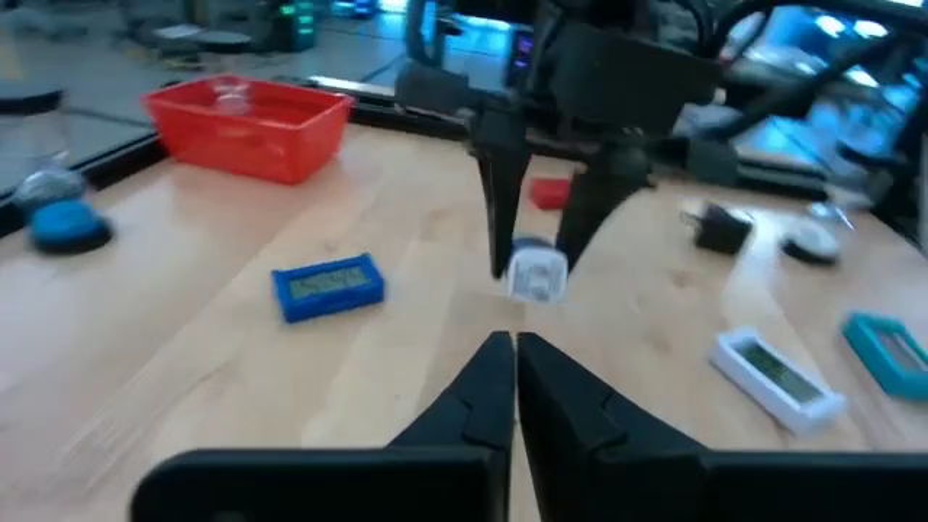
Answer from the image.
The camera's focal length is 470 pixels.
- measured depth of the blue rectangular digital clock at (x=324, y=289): 28.3 cm.
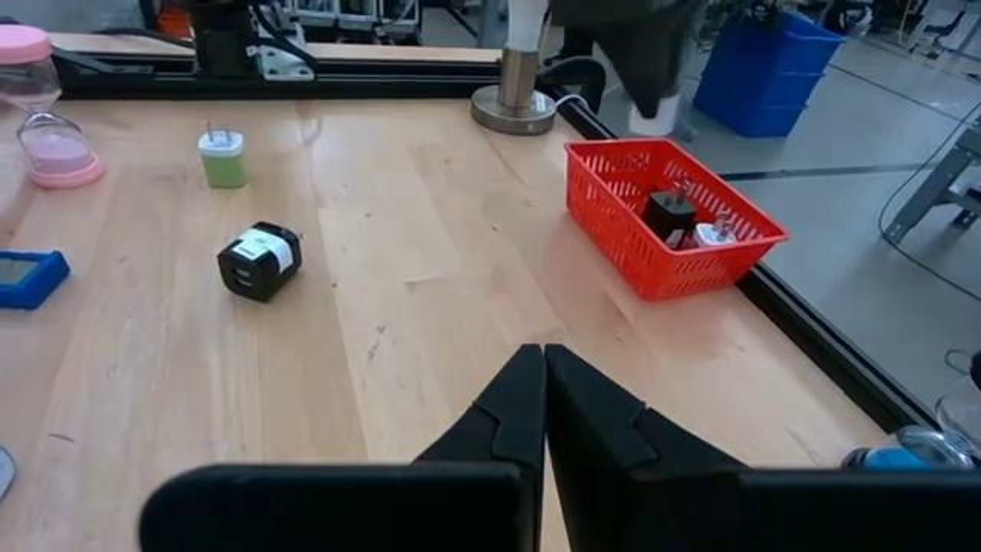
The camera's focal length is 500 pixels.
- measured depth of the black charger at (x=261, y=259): 29.1 cm.
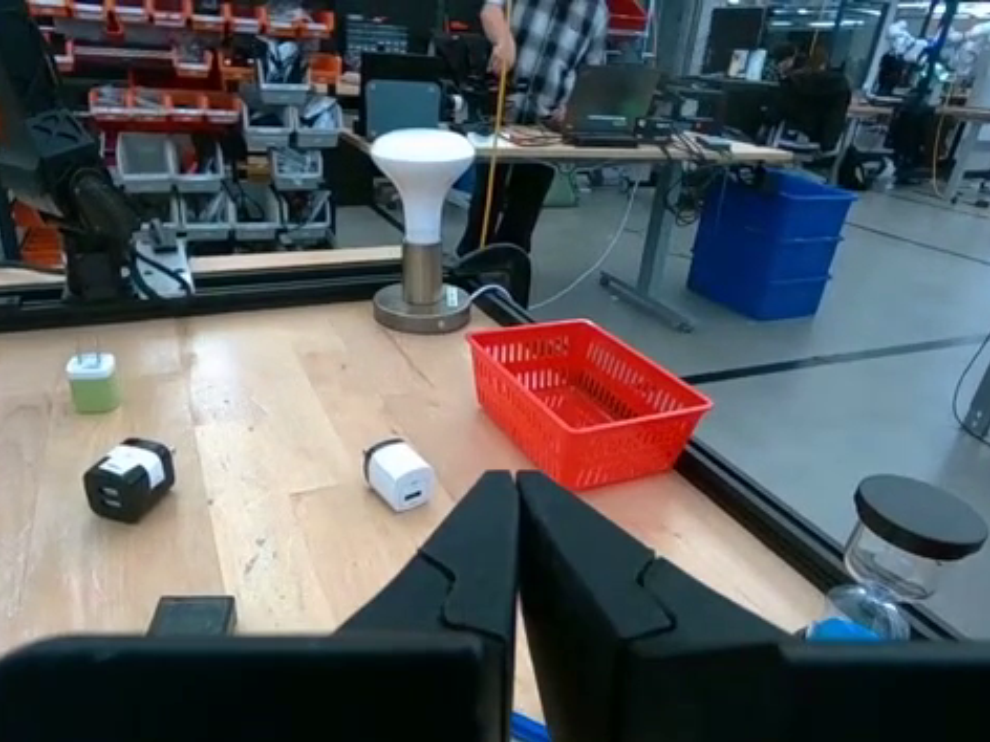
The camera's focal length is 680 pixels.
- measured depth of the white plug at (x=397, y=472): 39.8 cm.
